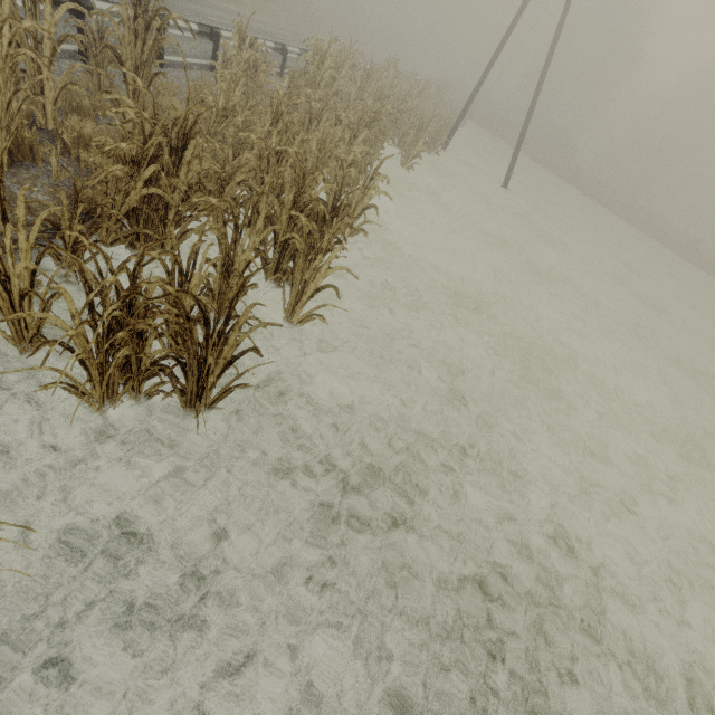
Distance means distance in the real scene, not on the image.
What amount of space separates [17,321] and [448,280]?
24.9 feet

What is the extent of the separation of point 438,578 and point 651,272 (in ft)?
86.8

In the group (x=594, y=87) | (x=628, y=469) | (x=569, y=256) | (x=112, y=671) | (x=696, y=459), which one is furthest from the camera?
(x=594, y=87)

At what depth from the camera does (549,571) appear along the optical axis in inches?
162

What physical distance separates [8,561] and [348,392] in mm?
3265

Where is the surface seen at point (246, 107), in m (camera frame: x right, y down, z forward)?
(-2.01, -4.51, 6.46)

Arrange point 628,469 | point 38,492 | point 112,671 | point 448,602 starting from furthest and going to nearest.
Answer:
point 628,469 > point 448,602 > point 38,492 > point 112,671

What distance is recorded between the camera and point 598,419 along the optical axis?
706 centimetres

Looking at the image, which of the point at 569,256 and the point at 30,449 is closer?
the point at 30,449

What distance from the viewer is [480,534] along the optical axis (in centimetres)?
404

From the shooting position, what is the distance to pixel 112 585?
2.45 metres

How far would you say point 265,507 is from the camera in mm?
3229

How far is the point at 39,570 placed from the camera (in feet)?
7.72

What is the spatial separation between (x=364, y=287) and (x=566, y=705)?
5.82 meters

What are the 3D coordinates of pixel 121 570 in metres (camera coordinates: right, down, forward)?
(-1.67, 1.50, 2.53)

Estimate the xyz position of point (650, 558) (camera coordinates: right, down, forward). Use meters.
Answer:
(4.11, 2.81, 5.01)

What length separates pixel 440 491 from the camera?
4207mm

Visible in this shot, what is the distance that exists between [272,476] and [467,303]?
6158 millimetres

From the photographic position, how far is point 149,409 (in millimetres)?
3373

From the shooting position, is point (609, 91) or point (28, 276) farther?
point (609, 91)

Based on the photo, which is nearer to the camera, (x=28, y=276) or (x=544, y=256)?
(x=28, y=276)

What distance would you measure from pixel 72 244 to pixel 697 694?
801 cm
